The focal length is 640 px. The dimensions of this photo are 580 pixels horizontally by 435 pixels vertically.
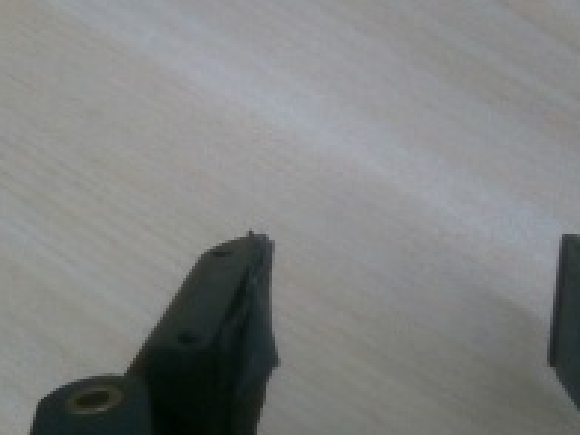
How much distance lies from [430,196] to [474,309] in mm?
26

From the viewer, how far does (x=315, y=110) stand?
14.5cm

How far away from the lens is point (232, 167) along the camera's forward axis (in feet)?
0.48

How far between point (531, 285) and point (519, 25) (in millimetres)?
59

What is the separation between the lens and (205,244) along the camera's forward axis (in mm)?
142

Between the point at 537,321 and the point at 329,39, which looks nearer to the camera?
the point at 537,321

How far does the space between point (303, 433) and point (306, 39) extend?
8.7 cm

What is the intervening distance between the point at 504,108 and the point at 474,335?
50 millimetres

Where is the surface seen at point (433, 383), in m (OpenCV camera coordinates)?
(0.029, 0.033, 0.126)

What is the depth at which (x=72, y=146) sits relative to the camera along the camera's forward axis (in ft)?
0.50

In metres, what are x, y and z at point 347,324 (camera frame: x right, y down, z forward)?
(0.012, 0.022, 0.132)

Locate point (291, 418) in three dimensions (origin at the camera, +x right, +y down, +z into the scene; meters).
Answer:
(0.001, 0.041, 0.129)

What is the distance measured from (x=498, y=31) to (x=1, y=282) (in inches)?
4.89

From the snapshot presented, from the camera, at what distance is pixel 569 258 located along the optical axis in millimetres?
92

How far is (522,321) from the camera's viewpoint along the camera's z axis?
0.13m

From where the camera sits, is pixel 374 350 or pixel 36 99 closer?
pixel 374 350

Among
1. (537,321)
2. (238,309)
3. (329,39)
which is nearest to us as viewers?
(238,309)

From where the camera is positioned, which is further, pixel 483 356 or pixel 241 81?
pixel 241 81

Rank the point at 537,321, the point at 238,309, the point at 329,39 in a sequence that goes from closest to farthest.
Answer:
the point at 238,309
the point at 537,321
the point at 329,39

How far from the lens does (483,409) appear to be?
4.85 inches

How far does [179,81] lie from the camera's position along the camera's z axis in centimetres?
15.3

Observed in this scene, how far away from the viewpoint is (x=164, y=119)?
15.1 centimetres

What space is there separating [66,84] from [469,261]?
0.10 metres
